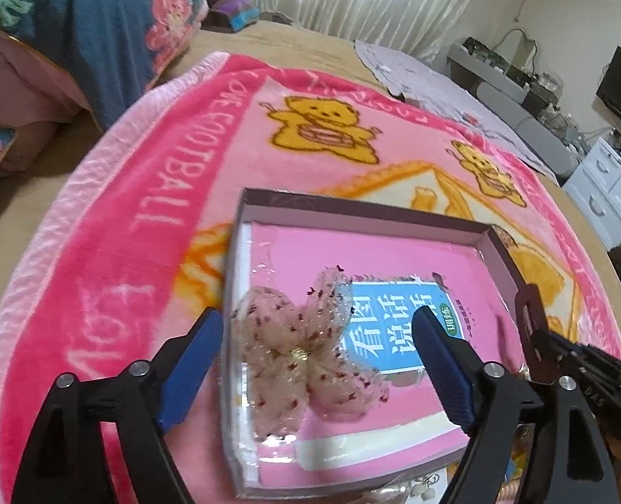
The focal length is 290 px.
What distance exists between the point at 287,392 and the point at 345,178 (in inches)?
10.40

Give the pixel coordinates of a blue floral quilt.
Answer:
(84, 22)

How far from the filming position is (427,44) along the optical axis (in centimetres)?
203.8

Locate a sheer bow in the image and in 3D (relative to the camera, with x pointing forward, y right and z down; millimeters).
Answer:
(302, 355), at (166, -5, 63)

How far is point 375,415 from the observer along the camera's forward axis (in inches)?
6.78

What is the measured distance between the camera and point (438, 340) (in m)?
0.090

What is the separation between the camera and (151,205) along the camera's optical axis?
0.242m

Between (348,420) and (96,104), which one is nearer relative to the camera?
(348,420)

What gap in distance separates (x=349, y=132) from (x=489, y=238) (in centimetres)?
27.0

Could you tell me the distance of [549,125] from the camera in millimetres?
1378

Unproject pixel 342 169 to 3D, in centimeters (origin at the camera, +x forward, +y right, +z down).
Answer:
(35.4, 4.1, -10.5)

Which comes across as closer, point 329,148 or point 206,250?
point 206,250

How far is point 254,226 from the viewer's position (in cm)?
25.6

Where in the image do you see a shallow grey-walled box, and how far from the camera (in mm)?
[362, 205], 267 mm

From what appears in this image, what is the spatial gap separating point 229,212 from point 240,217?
4.2cm

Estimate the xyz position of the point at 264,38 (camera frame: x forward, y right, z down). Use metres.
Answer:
(0.825, -0.173, -0.779)

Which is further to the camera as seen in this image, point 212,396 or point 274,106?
point 274,106

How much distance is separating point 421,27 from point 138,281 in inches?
115.49

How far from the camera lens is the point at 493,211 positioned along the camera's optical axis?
16.31 inches

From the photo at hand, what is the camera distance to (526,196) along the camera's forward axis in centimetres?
52.5
